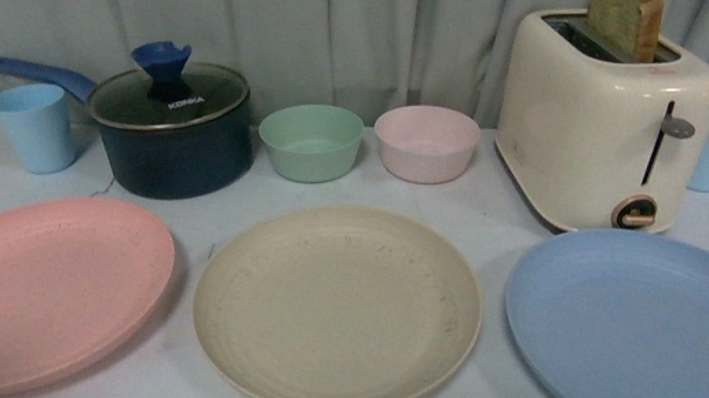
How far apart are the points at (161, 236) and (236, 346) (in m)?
0.141
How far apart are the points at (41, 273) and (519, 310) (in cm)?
40.4
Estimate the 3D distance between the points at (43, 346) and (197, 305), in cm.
11.9
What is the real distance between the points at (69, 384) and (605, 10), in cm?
58.1
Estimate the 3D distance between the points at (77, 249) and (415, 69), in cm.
41.7
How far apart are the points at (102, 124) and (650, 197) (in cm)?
53.0
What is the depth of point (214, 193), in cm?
60.6
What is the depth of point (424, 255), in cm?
48.2
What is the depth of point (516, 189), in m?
0.582
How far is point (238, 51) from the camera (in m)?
0.632
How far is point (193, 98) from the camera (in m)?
0.575
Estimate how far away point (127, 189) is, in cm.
57.3
